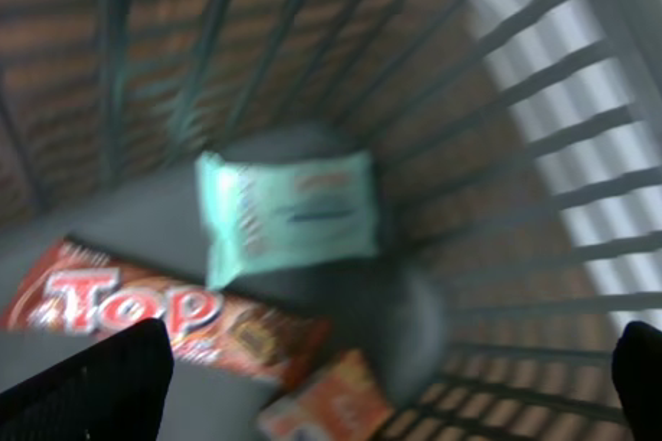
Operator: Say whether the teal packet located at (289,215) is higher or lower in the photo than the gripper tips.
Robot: higher
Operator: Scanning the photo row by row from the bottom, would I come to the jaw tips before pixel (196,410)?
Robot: no
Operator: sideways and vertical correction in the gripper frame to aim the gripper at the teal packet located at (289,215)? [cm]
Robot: 7.4 centimeters to the left and 10.1 centimeters down
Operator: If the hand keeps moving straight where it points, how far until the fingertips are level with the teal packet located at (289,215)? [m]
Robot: 0.228 meters
